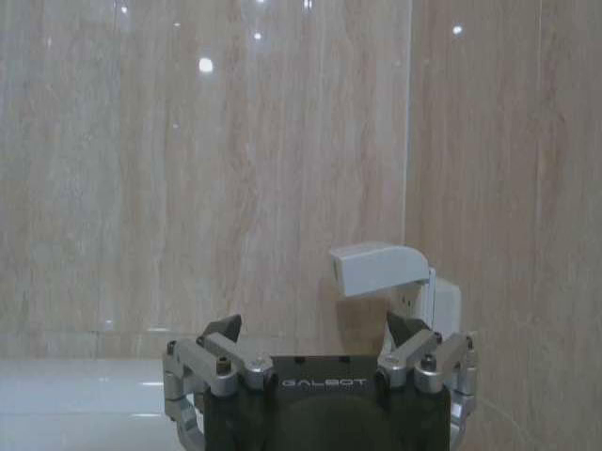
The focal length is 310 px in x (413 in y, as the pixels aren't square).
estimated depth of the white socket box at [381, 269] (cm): 36
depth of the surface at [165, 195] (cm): 46
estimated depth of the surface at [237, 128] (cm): 49
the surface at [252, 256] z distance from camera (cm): 48
